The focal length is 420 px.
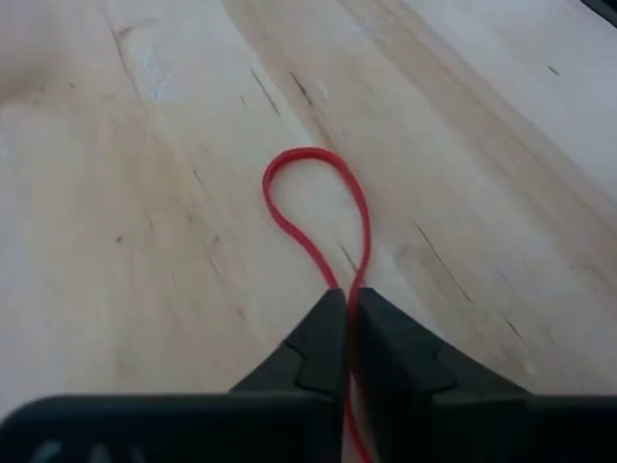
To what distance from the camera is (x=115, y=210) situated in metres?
0.124

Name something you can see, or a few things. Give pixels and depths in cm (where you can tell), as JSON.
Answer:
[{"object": "red band", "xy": [365, 232]}, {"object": "table", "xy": [91, 193], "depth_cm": 12.7}]

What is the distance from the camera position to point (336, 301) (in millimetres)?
97

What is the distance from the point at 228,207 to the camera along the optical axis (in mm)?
126

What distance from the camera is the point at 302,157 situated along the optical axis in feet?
0.450

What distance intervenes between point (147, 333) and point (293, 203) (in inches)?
2.17

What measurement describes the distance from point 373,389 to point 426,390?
0.028 m

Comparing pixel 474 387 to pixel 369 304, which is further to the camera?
pixel 369 304

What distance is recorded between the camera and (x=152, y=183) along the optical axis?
129 mm

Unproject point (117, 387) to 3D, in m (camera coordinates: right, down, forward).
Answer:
(-0.047, 0.038, 0.101)

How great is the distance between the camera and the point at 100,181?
12.9 cm

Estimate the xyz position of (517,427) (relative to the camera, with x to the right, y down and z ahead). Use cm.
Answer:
(1.8, 1.7, 3.6)

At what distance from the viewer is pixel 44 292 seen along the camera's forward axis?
0.367 feet

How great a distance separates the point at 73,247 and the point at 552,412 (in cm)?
12.2

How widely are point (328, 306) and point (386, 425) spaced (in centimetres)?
2.7

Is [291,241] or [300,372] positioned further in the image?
[291,241]

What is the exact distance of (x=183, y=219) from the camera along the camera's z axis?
0.405 feet
